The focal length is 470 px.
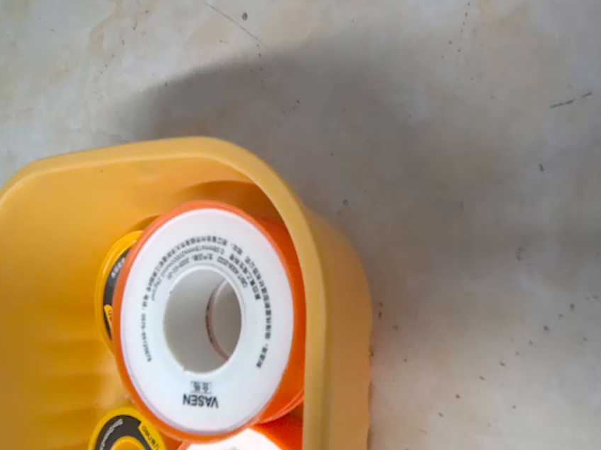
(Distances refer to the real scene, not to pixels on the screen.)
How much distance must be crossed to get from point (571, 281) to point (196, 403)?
12.5 cm

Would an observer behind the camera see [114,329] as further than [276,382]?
Yes

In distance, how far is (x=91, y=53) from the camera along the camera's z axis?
28.1 cm

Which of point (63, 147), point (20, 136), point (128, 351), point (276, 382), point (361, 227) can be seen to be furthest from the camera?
point (20, 136)

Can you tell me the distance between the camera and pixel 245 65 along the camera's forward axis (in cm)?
22.5

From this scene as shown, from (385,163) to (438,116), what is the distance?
24 mm

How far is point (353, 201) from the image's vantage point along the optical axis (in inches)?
7.45

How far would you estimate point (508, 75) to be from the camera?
0.553 ft

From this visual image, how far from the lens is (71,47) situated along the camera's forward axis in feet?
0.950

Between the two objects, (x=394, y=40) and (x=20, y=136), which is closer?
(x=394, y=40)

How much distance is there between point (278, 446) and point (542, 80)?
5.73 inches

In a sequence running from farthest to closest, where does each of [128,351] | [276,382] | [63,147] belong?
[63,147] > [128,351] > [276,382]

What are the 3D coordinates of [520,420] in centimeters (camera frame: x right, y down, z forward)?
(7.3, 6.0, 15.0)

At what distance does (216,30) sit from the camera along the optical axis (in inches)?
9.29

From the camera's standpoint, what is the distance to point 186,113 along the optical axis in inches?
9.41

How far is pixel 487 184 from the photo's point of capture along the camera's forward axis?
16.6cm

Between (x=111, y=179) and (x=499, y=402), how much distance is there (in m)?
0.151

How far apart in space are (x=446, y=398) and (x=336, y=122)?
0.357ft

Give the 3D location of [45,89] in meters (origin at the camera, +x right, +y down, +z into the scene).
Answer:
(-0.153, -0.075, 0.297)

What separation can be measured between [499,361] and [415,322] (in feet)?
0.101

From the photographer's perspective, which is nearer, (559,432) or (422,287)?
(559,432)

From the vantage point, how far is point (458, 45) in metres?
0.178

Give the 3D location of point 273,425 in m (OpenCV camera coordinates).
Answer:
(-0.009, 0.067, 0.162)
